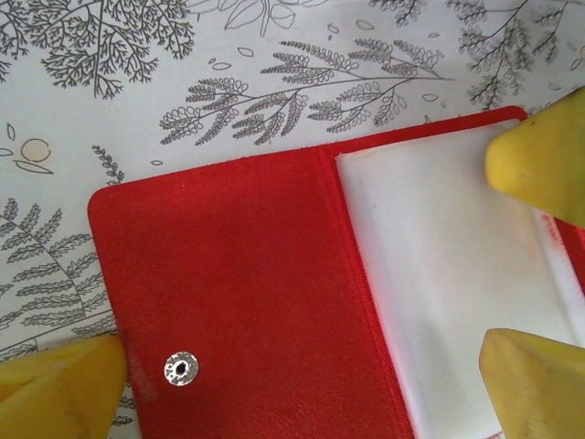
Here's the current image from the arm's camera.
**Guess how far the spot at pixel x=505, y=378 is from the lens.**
8.3cm.

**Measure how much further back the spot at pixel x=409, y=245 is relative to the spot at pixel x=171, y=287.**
2.0cm.

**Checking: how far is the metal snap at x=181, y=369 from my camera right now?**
10.0cm.

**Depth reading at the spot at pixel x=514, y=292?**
12.7cm.

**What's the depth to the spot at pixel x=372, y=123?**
12.8cm.

